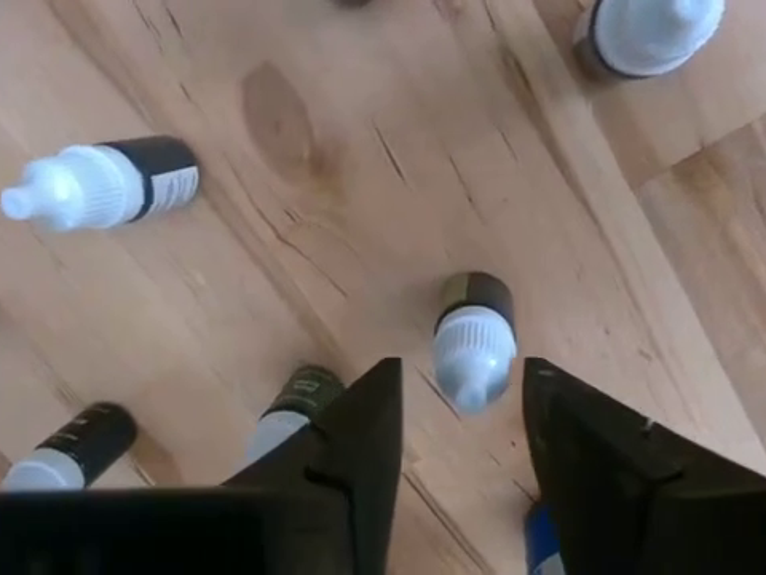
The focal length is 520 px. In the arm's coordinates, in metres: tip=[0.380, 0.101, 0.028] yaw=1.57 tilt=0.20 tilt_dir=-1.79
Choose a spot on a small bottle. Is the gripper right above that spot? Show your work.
Small bottle: at (107, 184)
Going straight down, the gripper lands at: (467, 377)
Gap right in the picture ≈ -0.075 m
Gap up in the picture ≈ 0.039 m
Picture right, in the arm's axes = (cos(yaw), sin(yaw)) = (cos(1.57), sin(1.57)) = (0.001, 1.000)
Picture up, in the arm's axes = (-sin(yaw), cos(yaw)) = (-1.000, 0.001)
Move = gap right × picture right + gap up × picture up = -0.075 × (0.001, 1.000) + 0.039 × (-1.000, 0.001) = (-0.039, -0.075) m
Target = tip + move = (0.380, 0.101) + (-0.039, -0.075) = (0.341, 0.026) m
Length of the move = √((-0.039)² + (-0.075)²) = 0.085 m
Lined up (within 0.02 m)? 0.085 ≥ 0.02, so no
